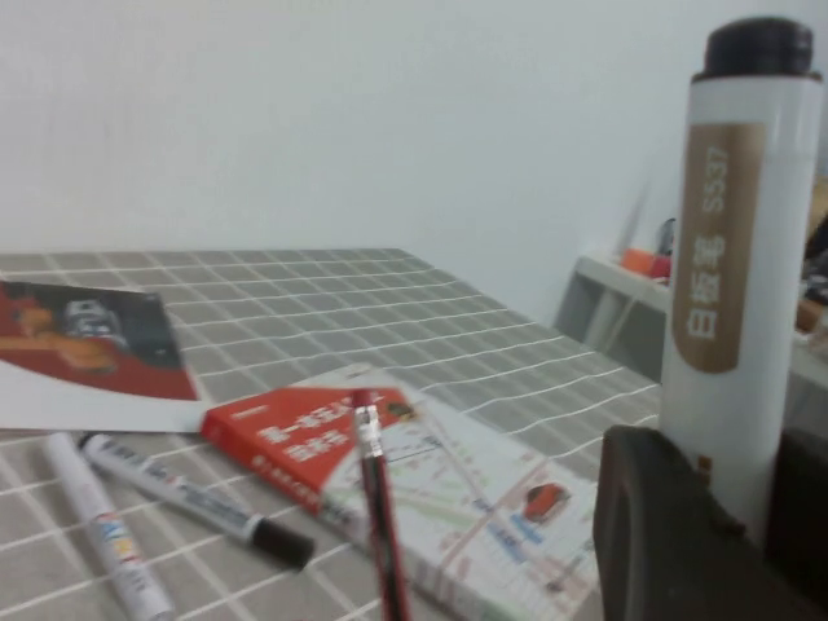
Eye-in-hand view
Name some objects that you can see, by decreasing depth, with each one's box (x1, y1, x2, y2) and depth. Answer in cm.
red and white book: [0, 281, 203, 432]; 52.9 cm
red and white book: [202, 365, 598, 621]; 45.6 cm

